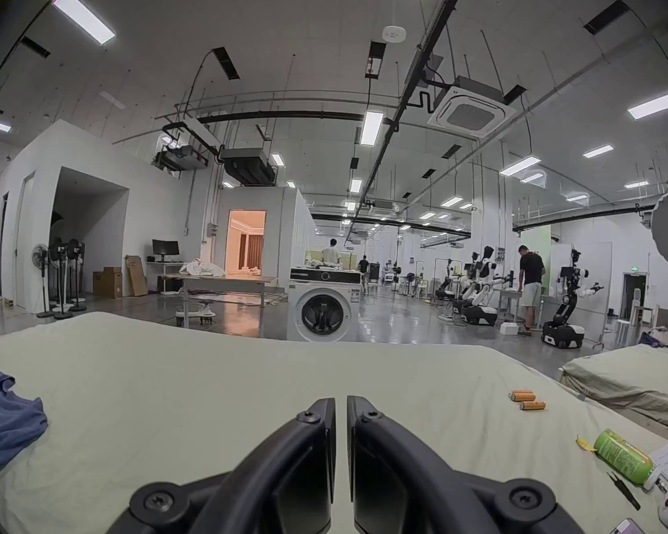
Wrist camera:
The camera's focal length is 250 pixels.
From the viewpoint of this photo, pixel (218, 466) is 0.26 m away.
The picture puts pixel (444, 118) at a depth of 3.12 m.
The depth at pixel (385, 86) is 4.87 m.
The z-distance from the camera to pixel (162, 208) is 5.30 m.
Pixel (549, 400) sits 0.43 m from the camera.
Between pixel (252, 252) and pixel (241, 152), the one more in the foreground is pixel (241, 152).
